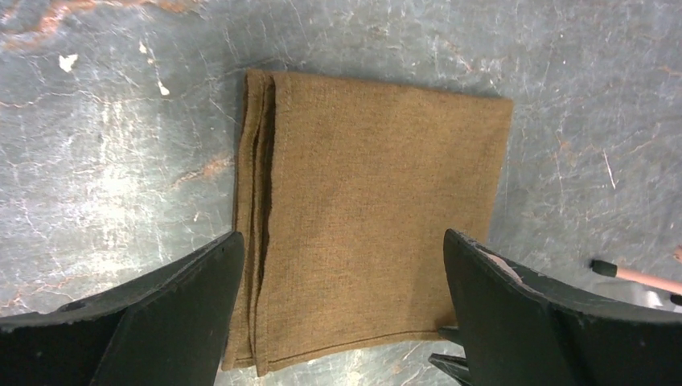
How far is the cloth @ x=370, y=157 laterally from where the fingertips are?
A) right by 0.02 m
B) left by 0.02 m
A) right by 0.02 m
